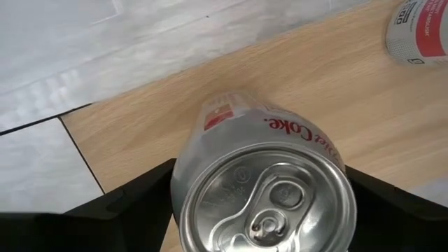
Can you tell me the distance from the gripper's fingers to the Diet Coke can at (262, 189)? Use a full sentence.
Measured from the fingertips, the Diet Coke can at (262, 189) is 3.2 cm away.

